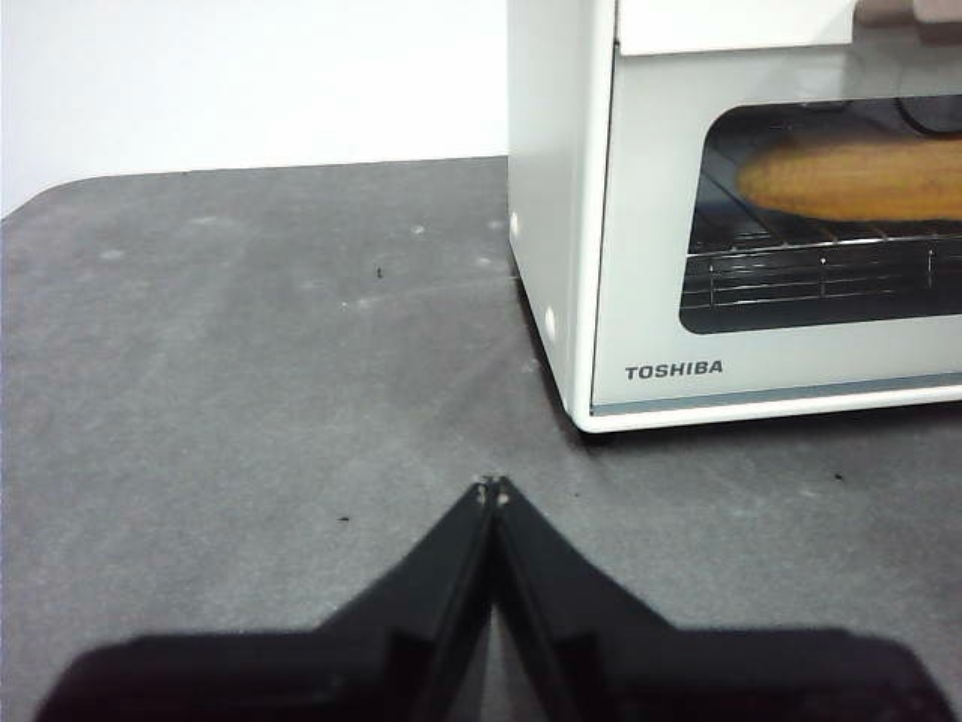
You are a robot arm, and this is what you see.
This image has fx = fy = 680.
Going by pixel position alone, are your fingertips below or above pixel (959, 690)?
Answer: Above.
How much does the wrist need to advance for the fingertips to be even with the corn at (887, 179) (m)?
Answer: 0.144 m.
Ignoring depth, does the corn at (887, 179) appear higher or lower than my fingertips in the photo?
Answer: Higher.
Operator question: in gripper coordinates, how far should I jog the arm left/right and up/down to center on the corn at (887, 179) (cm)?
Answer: Right: 13.8 cm and up: 4.6 cm.
